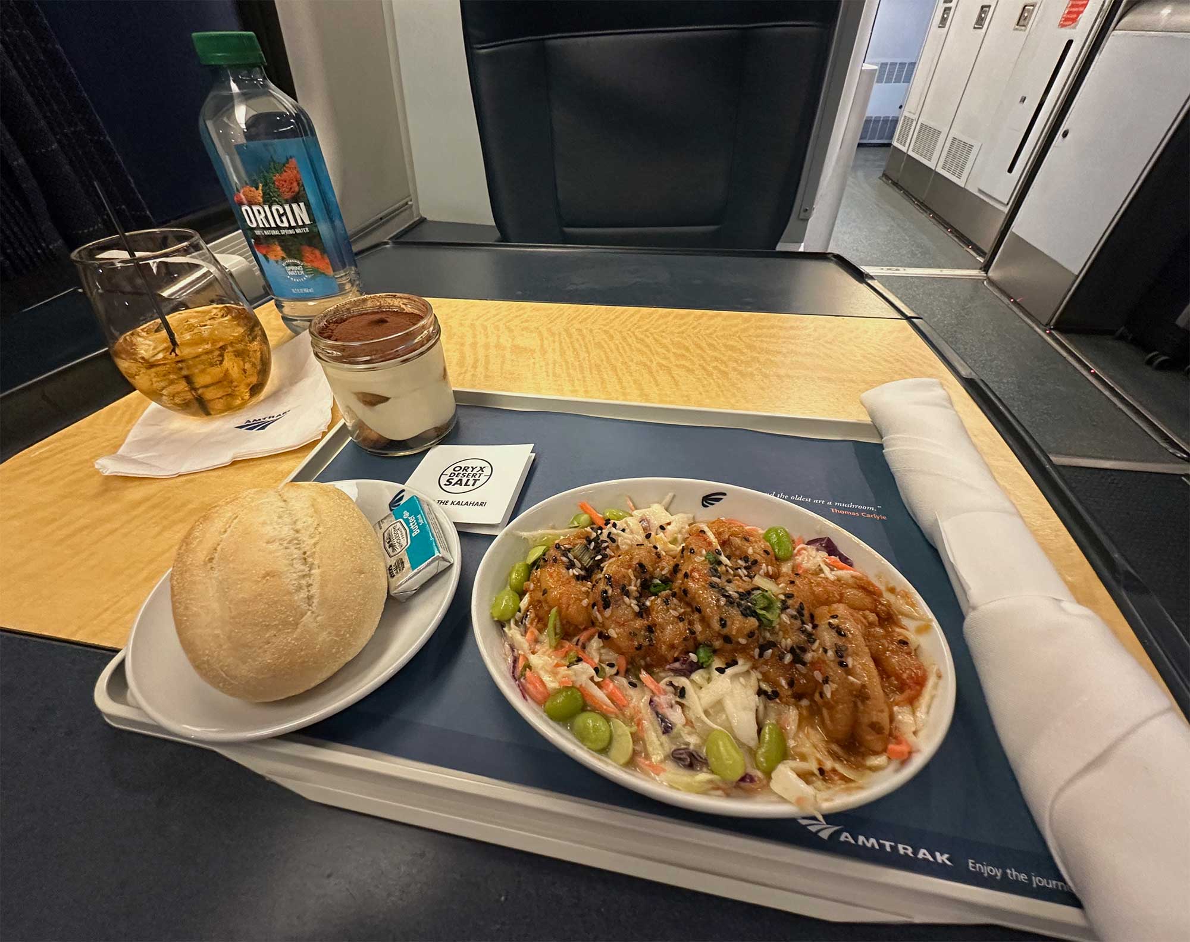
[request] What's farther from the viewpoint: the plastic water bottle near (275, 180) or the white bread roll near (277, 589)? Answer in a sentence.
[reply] In terms of distance to the camera, between the plastic water bottle near (275, 180) and the white bread roll near (277, 589) the larger belongs to the plastic water bottle.
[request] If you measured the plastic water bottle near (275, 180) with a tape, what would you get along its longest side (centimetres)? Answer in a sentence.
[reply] Measured end to end, the plastic water bottle near (275, 180) is approximately 18.6 cm.
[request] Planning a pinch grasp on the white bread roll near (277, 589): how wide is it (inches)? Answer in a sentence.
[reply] Width-wise, the white bread roll near (277, 589) comes in at 3.2 in.
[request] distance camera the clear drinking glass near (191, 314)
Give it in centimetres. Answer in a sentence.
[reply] The clear drinking glass near (191, 314) is at a depth of 37.2 cm.
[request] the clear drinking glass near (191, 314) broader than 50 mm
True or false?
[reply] True.
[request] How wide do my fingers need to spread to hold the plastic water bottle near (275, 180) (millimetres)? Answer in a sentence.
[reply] In reality, the plastic water bottle near (275, 180) is 65 mm wide.
